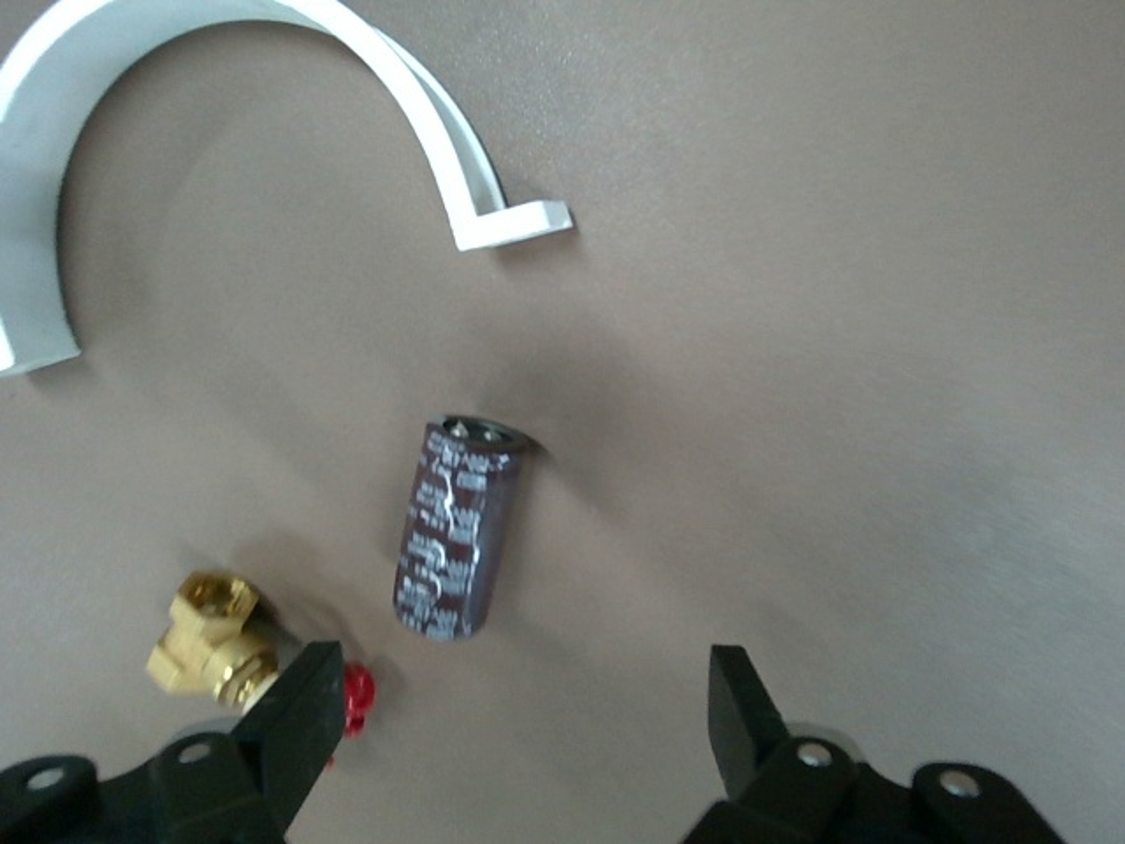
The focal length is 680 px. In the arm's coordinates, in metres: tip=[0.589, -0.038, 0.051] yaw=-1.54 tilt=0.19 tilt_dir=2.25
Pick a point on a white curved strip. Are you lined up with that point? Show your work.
White curved strip: at (76, 51)
Going straight down, the gripper lands at: (562, 586)
Gap right in the picture ≈ -0.131 m
Gap up in the picture ≈ 0.162 m
Picture right, in the arm's axes = (cos(yaw), sin(yaw)) = (cos(-1.54), sin(-1.54)) = (0.031, -1.000)
Picture up, in the arm's axes = (-sin(yaw), cos(yaw)) = (1.000, 0.031)
Move = gap right × picture right + gap up × picture up = -0.131 × (0.031, -1.000) + 0.162 × (1.000, 0.031) = (0.158, 0.136) m
Goal = tip + move = (0.589, -0.038) + (0.158, 0.136) = (0.747, 0.098) m
Length of the move = √(0.158² + 0.136²) = 0.208 m
Lined up (within 0.02 m)? 0.208 ≥ 0.02, so no
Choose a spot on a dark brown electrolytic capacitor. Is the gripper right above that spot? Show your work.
Dark brown electrolytic capacitor: at (470, 461)
Going straight down, the gripper lands at: (562, 586)
Gap right in the picture ≈ -0.020 m
Gap up in the picture ≈ 0.049 m
Picture right, in the arm's axes = (cos(yaw), sin(yaw)) = (cos(-1.54), sin(-1.54)) = (0.031, -1.000)
Picture up, in the arm's axes = (-sin(yaw), cos(yaw)) = (1.000, 0.031)
Move = gap right × picture right + gap up × picture up = -0.020 × (0.031, -1.000) + 0.049 × (1.000, 0.031) = (0.048, 0.022) m
Goal = tip + move = (0.589, -0.038) + (0.048, 0.022) = (0.637, -0.016) m
Length of the move = √(0.048² + 0.022²) = 0.053 m
Lined up (within 0.02 m)? 0.053 ≥ 0.02, so no
